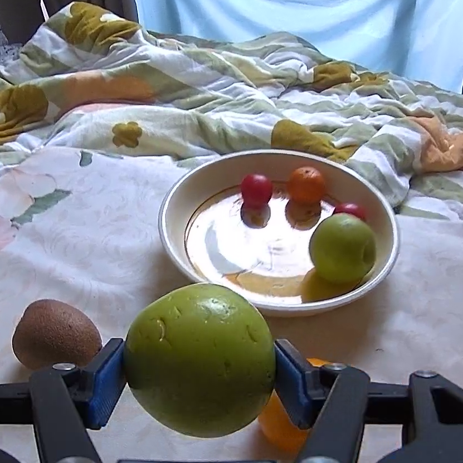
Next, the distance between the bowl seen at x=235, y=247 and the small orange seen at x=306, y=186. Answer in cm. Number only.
8.9
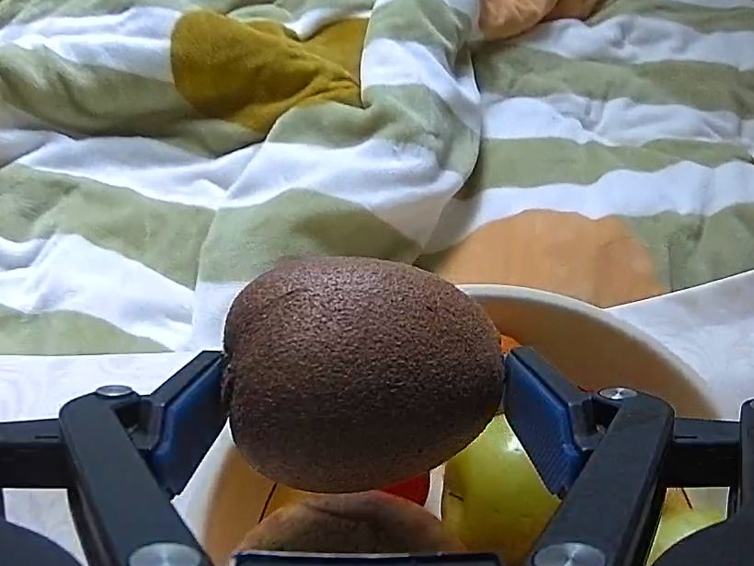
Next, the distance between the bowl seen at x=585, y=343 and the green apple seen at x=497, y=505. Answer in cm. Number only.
8.1
